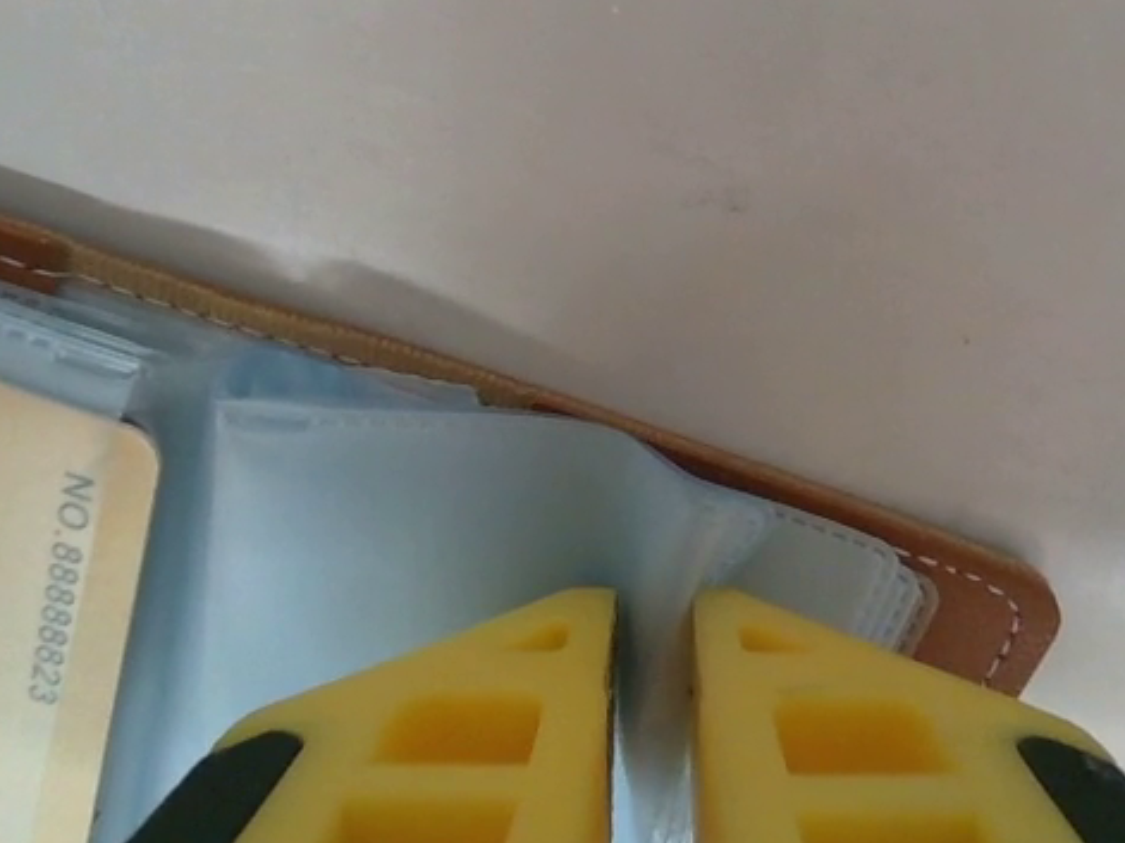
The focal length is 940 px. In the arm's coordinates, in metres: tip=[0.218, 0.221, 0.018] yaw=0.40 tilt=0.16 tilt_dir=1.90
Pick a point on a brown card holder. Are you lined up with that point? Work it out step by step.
Brown card holder: at (994, 622)
Going straight down, the gripper lands at: (656, 634)
Gap right in the picture ≈ 0.034 m
Gap up in the picture ≈ 0.001 m
Picture right, in the arm's axes = (cos(yaw), sin(yaw)) = (cos(0.40), sin(0.40)) = (0.921, 0.389)
Picture up, in the arm's axes = (-sin(yaw), cos(yaw)) = (-0.389, 0.921)
Move = gap right × picture right + gap up × picture up = 0.034 × (0.921, 0.389) + 0.001 × (-0.389, 0.921) = (0.031, 0.014) m
Goal = tip + move = (0.218, 0.221) + (0.031, 0.014) = (0.249, 0.235) m
Length of the move = √(0.031² + 0.014²) = 0.034 m
Lined up (within 0.02 m)? 0.034 ≥ 0.02, so no
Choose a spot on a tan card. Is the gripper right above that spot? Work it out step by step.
Tan card: at (17, 495)
Going straight down, the gripper lands at: (656, 634)
Gap right in the picture ≈ -0.056 m
Gap up in the picture ≈ 0.020 m
Picture right, in the arm's axes = (cos(yaw), sin(yaw)) = (cos(0.40), sin(0.40)) = (0.921, 0.389)
Picture up, in the arm's axes = (-sin(yaw), cos(yaw)) = (-0.389, 0.921)
Move = gap right × picture right + gap up × picture up = -0.056 × (0.921, 0.389) + 0.020 × (-0.389, 0.921) = (-0.059, -0.003) m
Goal = tip + move = (0.218, 0.221) + (-0.059, -0.003) = (0.159, 0.218) m
Length of the move = √((-0.059)² + (-0.003)²) = 0.059 m
Lined up (within 0.02 m)? 0.059 ≥ 0.02, so no
